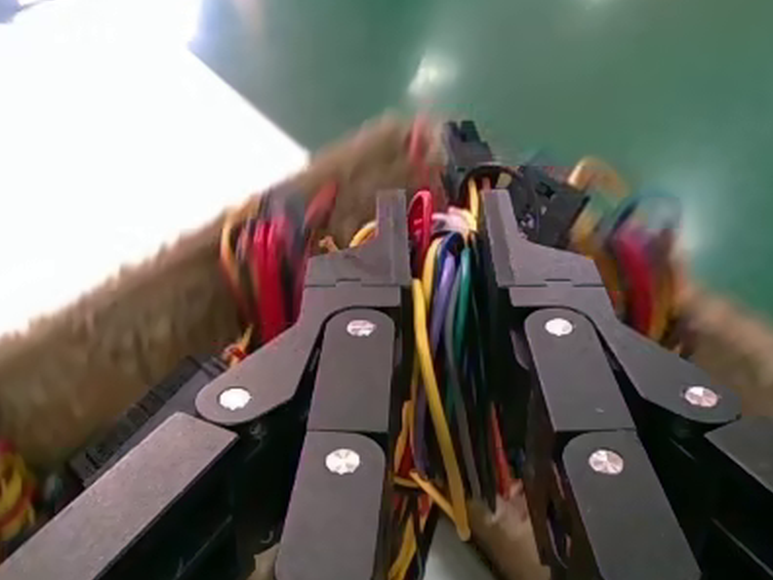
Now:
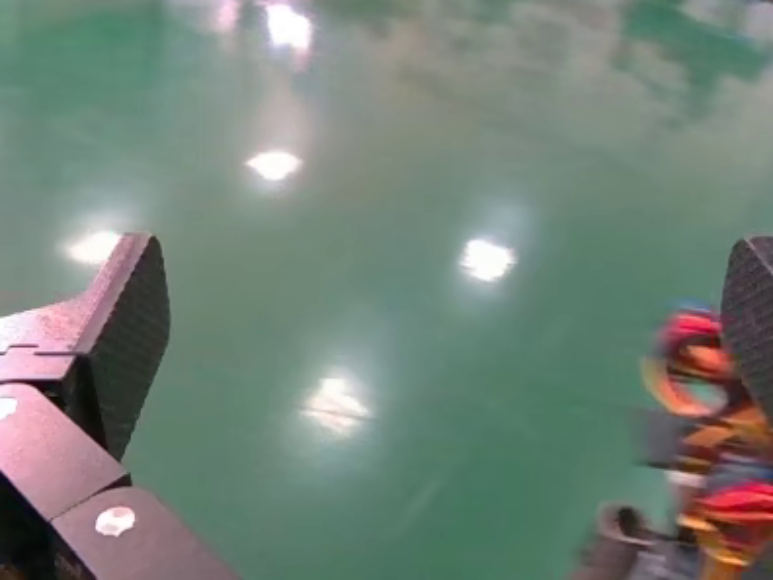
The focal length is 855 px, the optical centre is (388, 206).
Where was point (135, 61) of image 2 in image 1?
out of view
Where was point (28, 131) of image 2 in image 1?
out of view
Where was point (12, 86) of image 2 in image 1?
out of view
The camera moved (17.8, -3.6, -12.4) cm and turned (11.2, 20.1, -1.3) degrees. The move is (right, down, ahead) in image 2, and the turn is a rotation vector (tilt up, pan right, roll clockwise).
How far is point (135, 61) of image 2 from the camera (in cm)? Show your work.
Match in image 1: out of view, so can't triangulate
Depth by eye ≈ 272.2 cm
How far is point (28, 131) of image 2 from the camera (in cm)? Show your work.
Match in image 1: out of view, so can't triangulate
Depth by eye ≈ 227.1 cm
